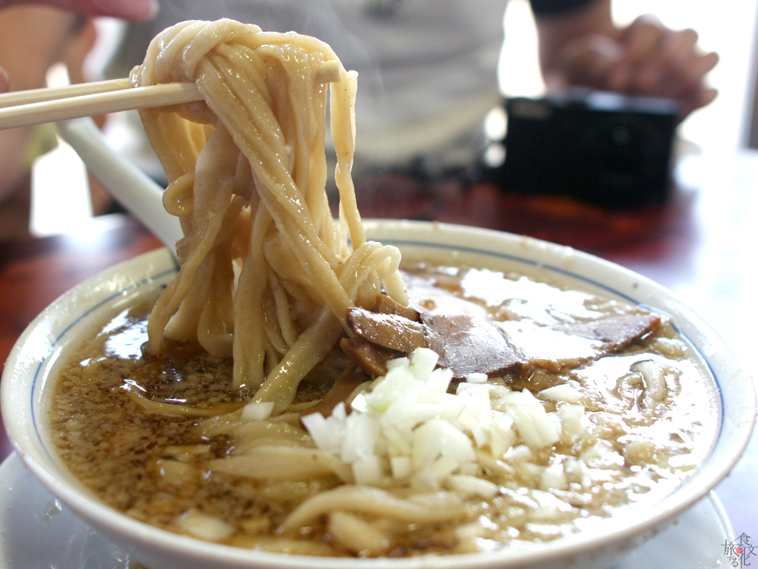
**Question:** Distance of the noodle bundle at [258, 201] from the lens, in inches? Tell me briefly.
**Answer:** 10.5in or so.

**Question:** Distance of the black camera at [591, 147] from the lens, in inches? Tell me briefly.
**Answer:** 20.0in or so.

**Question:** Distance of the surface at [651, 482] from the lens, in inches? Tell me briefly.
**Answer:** 8.8in or so.

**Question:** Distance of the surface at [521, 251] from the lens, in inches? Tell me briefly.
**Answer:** 13.2in or so.

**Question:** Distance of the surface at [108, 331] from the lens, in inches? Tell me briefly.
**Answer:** 11.3in or so.

